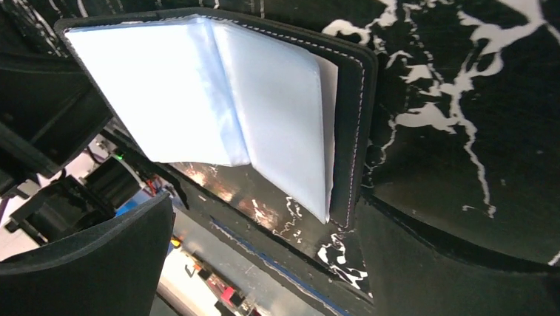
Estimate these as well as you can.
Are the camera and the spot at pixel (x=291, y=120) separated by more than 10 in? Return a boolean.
false

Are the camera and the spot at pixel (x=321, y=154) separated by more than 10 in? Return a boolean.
false

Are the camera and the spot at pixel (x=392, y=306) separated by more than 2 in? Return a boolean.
true

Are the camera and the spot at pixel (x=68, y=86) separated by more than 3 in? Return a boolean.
true

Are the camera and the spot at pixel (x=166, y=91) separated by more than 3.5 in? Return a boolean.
true

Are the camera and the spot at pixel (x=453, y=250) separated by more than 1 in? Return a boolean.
true

